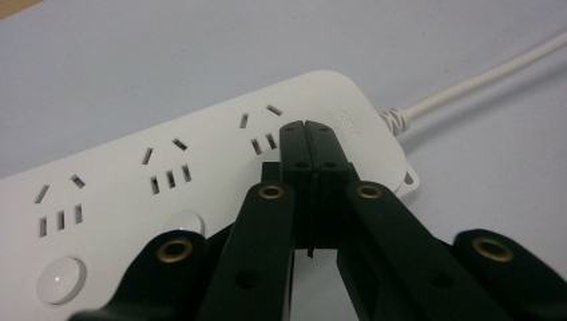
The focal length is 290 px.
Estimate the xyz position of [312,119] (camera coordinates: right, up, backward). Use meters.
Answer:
(0.012, 0.017, -0.122)

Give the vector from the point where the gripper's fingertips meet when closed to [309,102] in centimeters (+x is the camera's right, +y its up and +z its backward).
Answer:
(0.7, 2.1, -1.9)

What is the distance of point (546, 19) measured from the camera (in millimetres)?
185

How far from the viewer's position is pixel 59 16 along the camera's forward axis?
22.3 cm

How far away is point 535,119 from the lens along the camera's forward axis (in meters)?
0.15

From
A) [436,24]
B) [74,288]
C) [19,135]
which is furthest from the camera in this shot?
[436,24]

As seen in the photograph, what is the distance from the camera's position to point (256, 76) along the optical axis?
17.8 cm

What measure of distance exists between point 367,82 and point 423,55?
0.04 metres

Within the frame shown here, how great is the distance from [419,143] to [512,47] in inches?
3.83

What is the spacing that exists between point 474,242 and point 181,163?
0.326ft

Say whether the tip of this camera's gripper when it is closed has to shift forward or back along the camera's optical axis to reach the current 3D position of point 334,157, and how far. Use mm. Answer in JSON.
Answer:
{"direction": "back", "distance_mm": 24}

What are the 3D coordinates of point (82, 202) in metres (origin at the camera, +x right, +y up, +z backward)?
(-0.077, -0.016, -0.110)

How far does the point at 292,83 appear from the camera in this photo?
0.13m

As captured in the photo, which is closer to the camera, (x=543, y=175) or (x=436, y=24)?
(x=543, y=175)

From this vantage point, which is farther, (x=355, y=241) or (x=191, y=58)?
(x=191, y=58)

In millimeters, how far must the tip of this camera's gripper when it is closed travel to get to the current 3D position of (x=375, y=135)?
33

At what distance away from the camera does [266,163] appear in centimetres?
9.5

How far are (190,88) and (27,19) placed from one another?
16.3 cm

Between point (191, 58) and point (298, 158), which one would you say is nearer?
point (298, 158)

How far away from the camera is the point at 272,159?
4.48 inches

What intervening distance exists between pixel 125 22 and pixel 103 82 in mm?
61

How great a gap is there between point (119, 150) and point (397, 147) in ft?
0.37

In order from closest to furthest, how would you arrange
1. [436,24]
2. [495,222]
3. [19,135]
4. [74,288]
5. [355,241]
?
[355,241] < [74,288] < [495,222] < [19,135] < [436,24]

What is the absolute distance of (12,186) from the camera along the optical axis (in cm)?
11.6

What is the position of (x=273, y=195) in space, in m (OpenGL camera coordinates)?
(-0.003, -0.009, -0.075)

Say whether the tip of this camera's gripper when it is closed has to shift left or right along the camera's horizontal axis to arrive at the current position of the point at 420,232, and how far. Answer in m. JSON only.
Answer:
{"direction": "right", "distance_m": 0.024}

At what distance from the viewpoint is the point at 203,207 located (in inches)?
4.20
